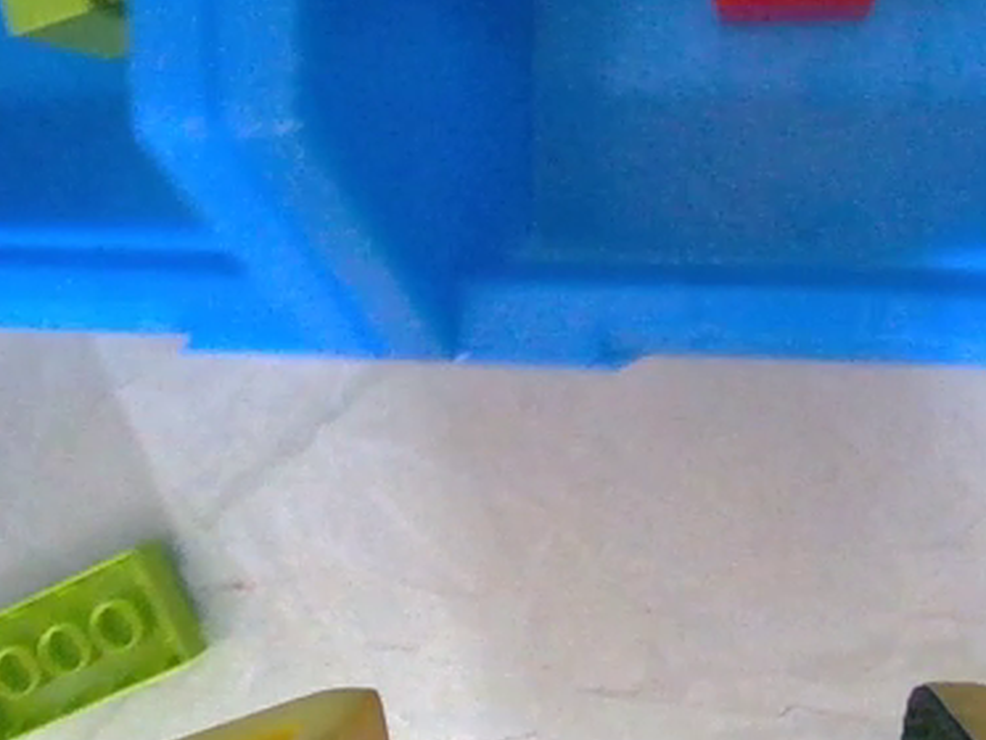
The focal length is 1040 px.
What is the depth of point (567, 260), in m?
0.233
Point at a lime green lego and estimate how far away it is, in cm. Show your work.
Pixel: (104, 632)
Edges: (48, 590), (99, 700)
Size in the image = √((99 − 48)² + (700 − 590)²) = 121 px
Actual size ≈ 3.0 cm
Distance = focal length × actual size ÷ size in the image = 1040 × 3.0 ÷ 121 = 25.8 cm
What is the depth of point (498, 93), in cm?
20.8
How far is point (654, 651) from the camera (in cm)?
24.4
